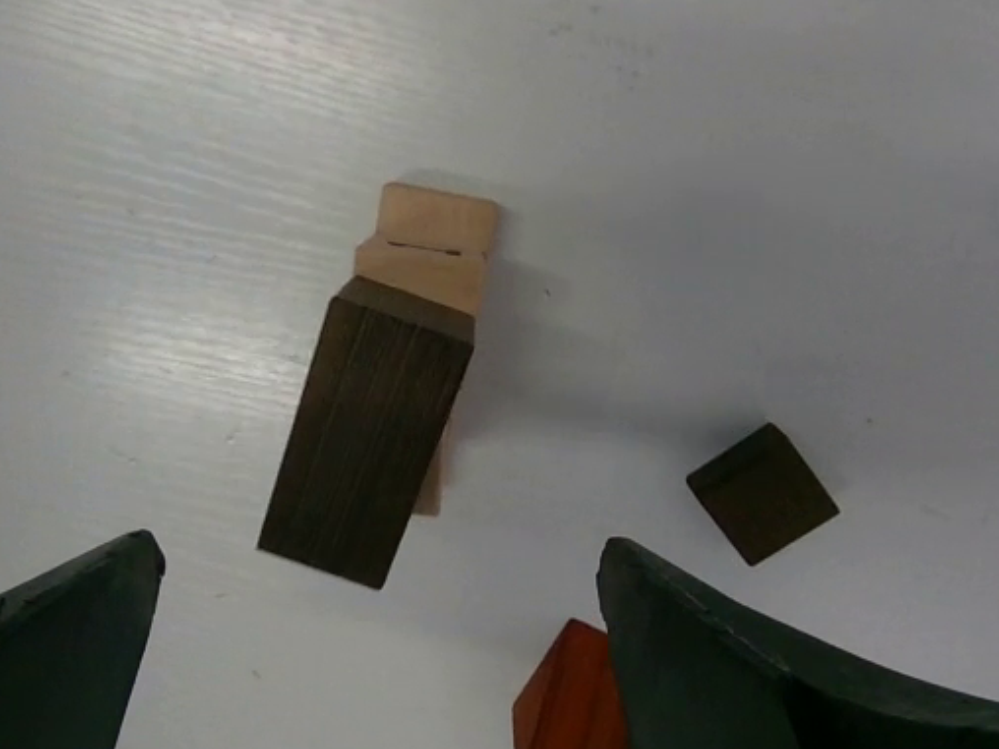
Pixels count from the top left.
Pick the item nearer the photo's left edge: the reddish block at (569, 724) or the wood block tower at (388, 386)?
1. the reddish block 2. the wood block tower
2. the wood block tower
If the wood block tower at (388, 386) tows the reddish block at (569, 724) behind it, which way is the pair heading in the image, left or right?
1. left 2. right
1. left
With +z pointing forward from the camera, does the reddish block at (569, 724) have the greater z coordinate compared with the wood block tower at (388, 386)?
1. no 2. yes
2. yes
